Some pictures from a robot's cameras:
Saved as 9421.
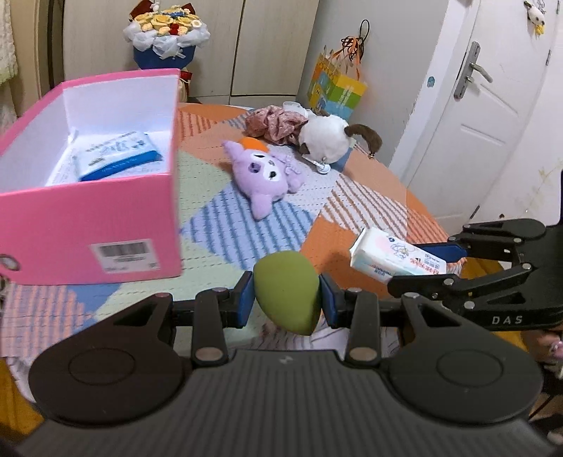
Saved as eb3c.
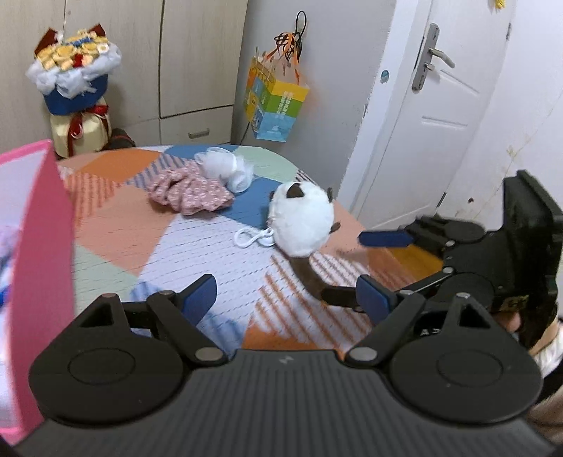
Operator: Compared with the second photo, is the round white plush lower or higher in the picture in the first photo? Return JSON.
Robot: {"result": "higher"}
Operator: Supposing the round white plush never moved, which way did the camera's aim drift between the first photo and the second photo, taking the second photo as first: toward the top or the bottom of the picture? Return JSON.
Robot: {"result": "the bottom"}
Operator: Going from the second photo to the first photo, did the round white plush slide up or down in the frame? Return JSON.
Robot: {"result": "up"}
